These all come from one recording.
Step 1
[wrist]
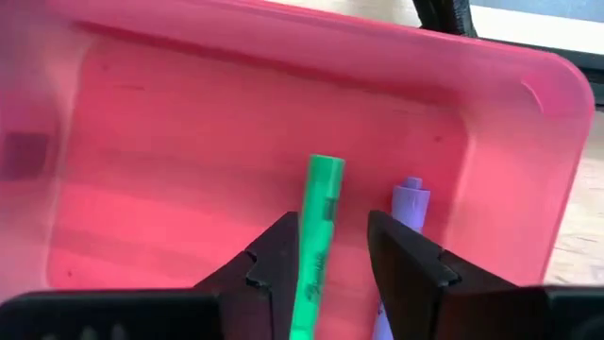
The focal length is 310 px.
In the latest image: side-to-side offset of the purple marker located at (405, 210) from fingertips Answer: 37 mm right.
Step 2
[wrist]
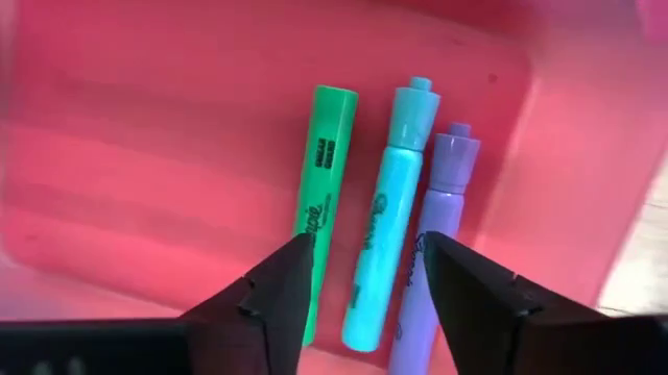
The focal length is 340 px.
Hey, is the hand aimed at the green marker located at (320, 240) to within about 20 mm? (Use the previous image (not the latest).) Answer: No.
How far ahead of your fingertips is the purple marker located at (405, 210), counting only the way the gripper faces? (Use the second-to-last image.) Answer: 38 mm.
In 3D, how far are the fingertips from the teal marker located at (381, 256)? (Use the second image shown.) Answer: 36 mm.
